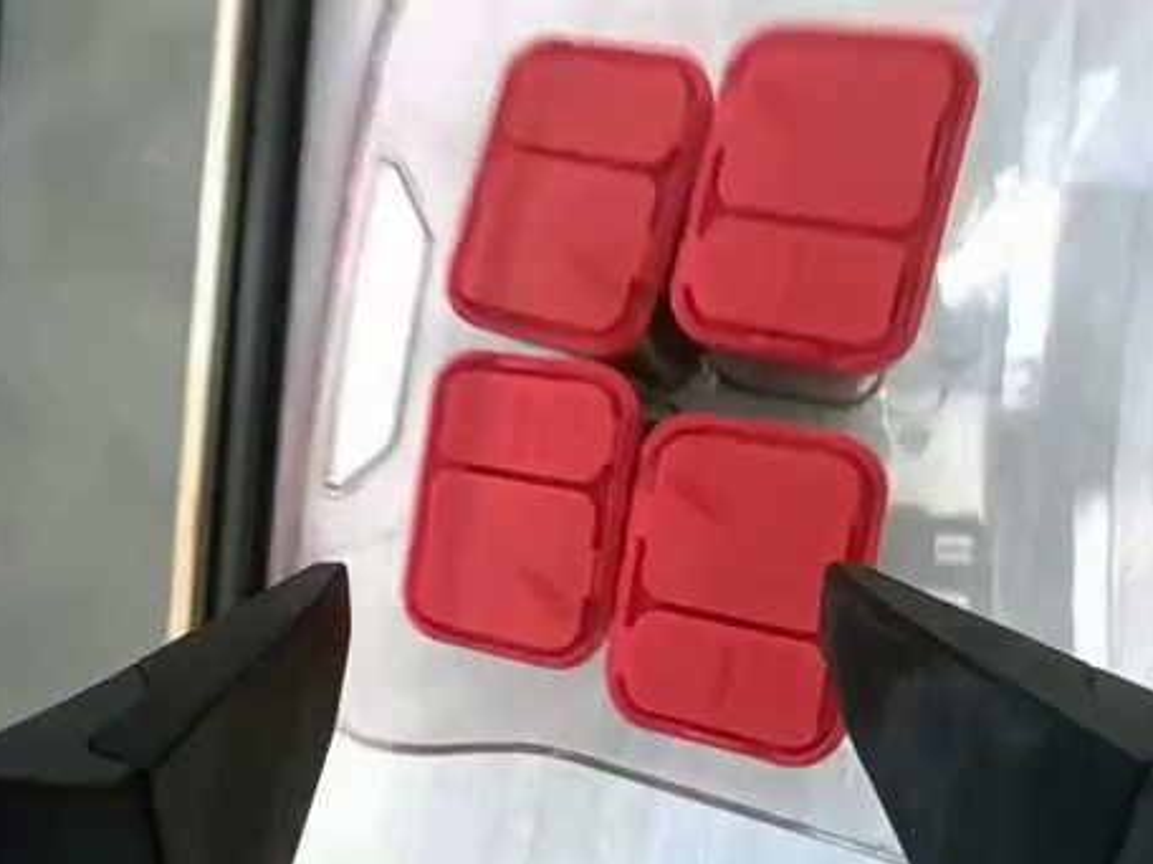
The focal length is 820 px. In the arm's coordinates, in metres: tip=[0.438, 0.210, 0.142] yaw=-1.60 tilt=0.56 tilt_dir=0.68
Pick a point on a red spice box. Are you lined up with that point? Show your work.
Red spice box: at (757, 504)
Going straight down, the gripper lands at: (682, 574)
Gap right in the picture ≈ 0.016 m
Gap up in the picture ≈ 0.014 m
Picture right, in the arm's axes = (cos(yaw), sin(yaw)) = (cos(-1.60), sin(-1.60)) = (-0.029, -1.000)
Picture up, in the arm's axes = (-sin(yaw), cos(yaw)) = (1.000, -0.029)
Move = gap right · picture right + gap up · picture up = 0.016 · (-0.029, -1.000) + 0.014 · (1.000, -0.029) = (0.014, -0.016) m
New position = tip + move = (0.438, 0.210) + (0.014, -0.016) = (0.452, 0.194) m
Length of the move = √(0.014² + (-0.016)²) = 0.021 m
Lined up (within 0.02 m)? 0.021 ≥ 0.02, so no
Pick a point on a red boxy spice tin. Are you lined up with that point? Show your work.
Red boxy spice tin: at (532, 418)
Going straight down, the gripper lands at: (682, 574)
Gap right in the picture ≈ -0.030 m
Gap up in the picture ≈ 0.033 m
Picture right, in the arm's axes = (cos(yaw), sin(yaw)) = (cos(-1.60), sin(-1.60)) = (-0.029, -1.000)
Picture up, in the arm's axes = (-sin(yaw), cos(yaw)) = (1.000, -0.029)
Move = gap right · picture right + gap up · picture up = -0.030 · (-0.029, -1.000) + 0.033 · (1.000, -0.029) = (0.034, 0.029) m
New position = tip + move = (0.438, 0.210) + (0.034, 0.029) = (0.472, 0.239) m
Length of the move = √(0.034² + 0.029²) = 0.045 m
Lined up (within 0.02 m)? 0.045 ≥ 0.02, so no
